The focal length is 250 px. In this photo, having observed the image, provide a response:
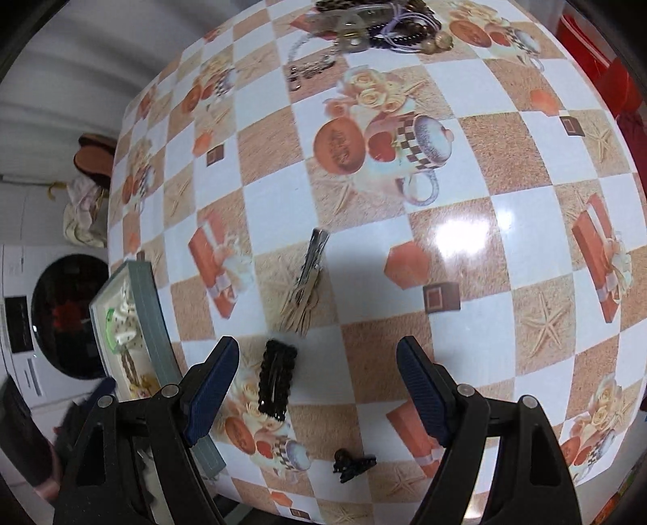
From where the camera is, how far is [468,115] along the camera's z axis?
0.14 meters

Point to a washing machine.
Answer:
[60, 318]

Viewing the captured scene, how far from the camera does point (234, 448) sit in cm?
23.2

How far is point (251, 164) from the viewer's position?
0.21 metres

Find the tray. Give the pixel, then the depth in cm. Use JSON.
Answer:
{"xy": [149, 318], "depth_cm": 24.4}

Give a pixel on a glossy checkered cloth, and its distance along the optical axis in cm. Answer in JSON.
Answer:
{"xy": [464, 170], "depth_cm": 14.3}

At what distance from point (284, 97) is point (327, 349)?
23.4 cm

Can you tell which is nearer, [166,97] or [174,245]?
[174,245]

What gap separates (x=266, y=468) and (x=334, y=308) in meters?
0.21

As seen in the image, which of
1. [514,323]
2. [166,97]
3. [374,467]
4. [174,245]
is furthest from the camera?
[166,97]

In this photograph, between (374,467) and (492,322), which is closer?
(492,322)

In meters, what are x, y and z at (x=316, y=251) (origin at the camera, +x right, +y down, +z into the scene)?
(0.000, -0.018, 0.187)

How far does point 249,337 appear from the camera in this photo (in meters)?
0.21

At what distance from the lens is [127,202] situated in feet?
0.99

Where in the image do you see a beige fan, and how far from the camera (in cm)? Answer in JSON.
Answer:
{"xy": [307, 278], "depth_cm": 19.0}

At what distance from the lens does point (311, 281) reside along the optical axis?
189 mm

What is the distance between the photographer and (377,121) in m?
0.17

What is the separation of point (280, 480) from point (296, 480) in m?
0.02

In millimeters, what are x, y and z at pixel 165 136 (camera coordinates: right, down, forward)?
(-217, -200, 268)

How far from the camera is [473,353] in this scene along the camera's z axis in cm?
14.5

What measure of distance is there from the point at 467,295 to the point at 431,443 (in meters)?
0.12
